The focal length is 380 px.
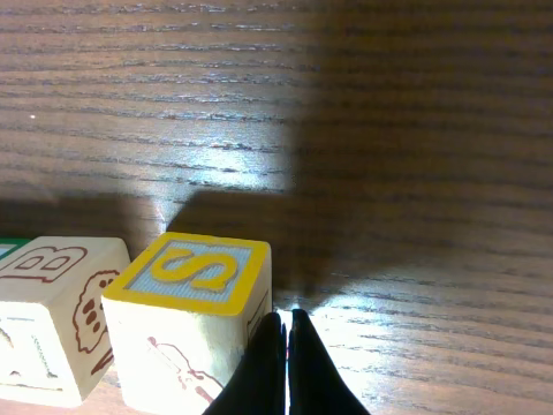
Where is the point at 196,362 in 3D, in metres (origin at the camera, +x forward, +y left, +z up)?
(0.078, 0.017, -0.032)

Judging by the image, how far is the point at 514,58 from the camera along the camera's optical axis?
70 millimetres

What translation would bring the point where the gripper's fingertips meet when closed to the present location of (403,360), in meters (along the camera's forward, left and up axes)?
(0.008, -0.034, -0.008)

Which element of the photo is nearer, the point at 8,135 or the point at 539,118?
the point at 539,118

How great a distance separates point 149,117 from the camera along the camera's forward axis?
0.090 meters

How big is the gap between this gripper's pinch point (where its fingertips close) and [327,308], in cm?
1.6

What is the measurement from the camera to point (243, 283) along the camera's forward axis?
0.081m

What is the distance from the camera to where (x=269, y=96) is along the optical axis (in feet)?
0.268

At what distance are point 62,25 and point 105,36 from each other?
0.011m

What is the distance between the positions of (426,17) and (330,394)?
6.9 cm

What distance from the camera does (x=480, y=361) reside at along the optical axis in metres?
0.098

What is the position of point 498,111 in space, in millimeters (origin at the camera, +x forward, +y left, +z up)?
(74, -45, 19)

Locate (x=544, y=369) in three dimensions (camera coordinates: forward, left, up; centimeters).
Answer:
(9.5, -6.9, -4.2)

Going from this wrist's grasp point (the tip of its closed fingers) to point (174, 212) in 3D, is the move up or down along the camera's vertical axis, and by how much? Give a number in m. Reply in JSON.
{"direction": "up", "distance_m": 0.033}

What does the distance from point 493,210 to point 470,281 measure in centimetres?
1.9

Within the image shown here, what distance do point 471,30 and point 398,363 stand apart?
84 mm

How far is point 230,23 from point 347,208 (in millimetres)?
48

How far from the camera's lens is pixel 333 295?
9.9 centimetres

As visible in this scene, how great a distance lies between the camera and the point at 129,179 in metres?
0.097

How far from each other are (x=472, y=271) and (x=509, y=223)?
0.047ft

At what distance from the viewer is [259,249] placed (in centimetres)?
9.2

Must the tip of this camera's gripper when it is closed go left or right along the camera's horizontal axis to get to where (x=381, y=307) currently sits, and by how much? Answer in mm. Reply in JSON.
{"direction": "right", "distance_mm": 27}

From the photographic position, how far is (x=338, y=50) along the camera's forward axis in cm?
7.6

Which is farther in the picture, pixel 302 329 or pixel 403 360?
pixel 403 360

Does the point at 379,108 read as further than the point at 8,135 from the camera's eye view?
No
